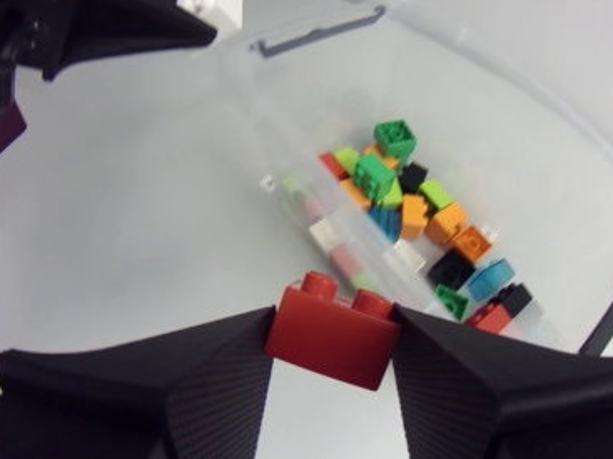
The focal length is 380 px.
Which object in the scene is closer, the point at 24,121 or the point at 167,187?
the point at 167,187

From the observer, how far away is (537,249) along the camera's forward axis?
286 millimetres

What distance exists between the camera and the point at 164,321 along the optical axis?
325mm

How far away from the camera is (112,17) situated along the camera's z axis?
0.426 feet

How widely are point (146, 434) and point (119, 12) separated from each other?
0.160 meters

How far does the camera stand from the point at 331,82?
0.315m

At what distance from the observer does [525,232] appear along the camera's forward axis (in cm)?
29.2

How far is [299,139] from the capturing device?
7.67 inches

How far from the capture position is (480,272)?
1.032ft

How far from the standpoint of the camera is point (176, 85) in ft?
1.570

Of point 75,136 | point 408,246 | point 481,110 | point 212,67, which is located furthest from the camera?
point 212,67

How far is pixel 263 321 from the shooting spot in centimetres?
9.0

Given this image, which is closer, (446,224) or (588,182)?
(588,182)

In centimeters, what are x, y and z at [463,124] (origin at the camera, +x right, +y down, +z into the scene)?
(13.5, -9.1, 30.0)

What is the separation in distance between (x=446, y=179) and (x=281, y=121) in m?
0.213

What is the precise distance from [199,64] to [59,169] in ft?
0.812

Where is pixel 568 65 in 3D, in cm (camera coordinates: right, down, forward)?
(36.3, -22.9, 40.2)

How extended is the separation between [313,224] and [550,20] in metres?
0.423

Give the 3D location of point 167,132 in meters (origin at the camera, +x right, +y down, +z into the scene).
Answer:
(-0.172, -0.117, 0.435)

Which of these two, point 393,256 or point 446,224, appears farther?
point 446,224

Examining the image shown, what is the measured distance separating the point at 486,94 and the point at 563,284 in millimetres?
169

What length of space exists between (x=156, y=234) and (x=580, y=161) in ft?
1.253

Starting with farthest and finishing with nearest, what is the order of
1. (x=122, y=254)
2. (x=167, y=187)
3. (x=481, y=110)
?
(x=167, y=187), (x=122, y=254), (x=481, y=110)
